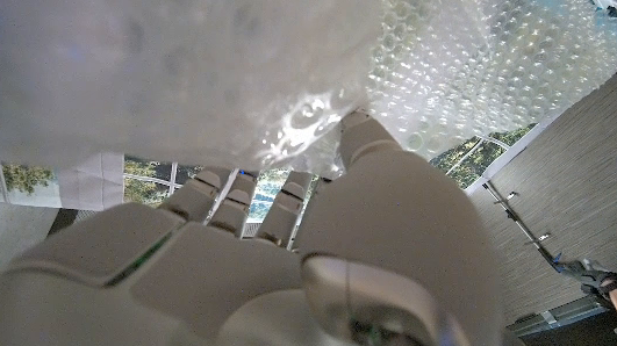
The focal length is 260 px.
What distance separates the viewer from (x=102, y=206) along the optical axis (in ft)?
2.30

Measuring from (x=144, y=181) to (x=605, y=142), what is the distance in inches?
82.95

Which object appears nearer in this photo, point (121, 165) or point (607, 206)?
point (121, 165)

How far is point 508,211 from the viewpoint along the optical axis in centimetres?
174.7

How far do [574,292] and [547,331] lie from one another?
0.27 m

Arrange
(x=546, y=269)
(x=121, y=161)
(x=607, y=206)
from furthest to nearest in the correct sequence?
(x=546, y=269)
(x=607, y=206)
(x=121, y=161)

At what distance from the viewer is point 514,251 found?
170.3 centimetres

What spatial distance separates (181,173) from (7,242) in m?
0.92

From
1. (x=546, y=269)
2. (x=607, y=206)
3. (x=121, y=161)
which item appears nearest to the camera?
(x=121, y=161)

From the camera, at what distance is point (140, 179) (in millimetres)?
669

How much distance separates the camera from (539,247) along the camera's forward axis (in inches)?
62.55

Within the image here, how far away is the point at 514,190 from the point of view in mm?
1730

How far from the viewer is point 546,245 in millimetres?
1563

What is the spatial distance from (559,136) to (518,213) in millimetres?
478

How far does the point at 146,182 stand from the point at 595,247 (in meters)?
2.10

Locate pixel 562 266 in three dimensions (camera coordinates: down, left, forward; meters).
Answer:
(0.496, -1.453, 1.490)

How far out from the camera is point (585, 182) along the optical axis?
1.44 meters

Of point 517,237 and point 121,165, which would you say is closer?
point 121,165

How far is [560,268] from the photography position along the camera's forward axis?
1.50 metres

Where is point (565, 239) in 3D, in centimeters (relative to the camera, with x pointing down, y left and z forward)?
(35.5, -146.6, 149.3)

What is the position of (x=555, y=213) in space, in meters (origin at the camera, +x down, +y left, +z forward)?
(0.219, -1.450, 1.535)

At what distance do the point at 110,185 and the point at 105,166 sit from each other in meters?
0.05
